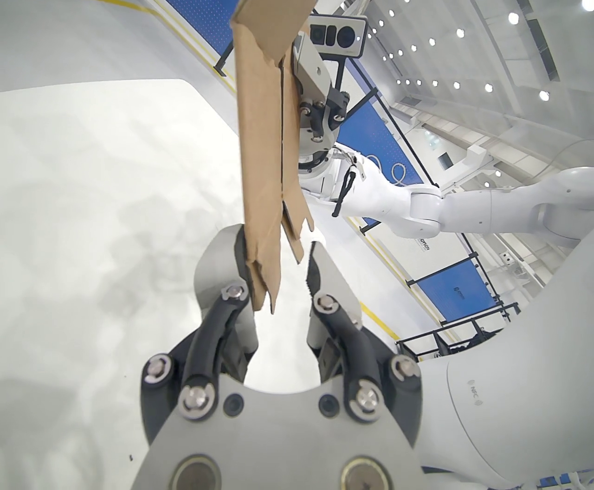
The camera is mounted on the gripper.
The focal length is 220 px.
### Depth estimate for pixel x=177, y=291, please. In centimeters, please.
27

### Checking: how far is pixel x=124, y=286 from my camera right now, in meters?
0.23

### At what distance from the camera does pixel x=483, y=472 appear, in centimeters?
29

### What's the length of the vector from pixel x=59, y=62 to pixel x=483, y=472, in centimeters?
208

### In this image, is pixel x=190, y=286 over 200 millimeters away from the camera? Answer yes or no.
Yes.

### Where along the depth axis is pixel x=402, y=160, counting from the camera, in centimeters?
272

